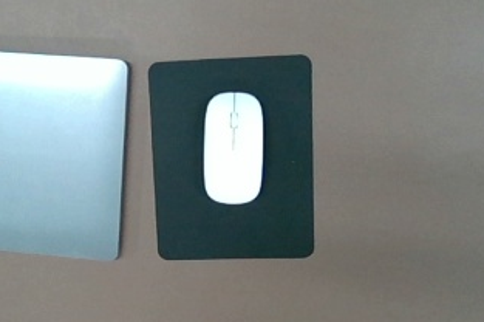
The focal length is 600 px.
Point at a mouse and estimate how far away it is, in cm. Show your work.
Pixel: (234, 115)
Opposite edges: (232, 92), (232, 203)
Size in pixels = 203 - 92 = 111 px
True size ≈ 11.2 cm
Distance from the camera = focal length × true size / size in pixels = 600 × 11.2 / 111 = 60.5 cm
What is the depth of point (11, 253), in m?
0.657
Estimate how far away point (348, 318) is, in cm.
63.5
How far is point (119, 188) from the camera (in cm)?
62.5
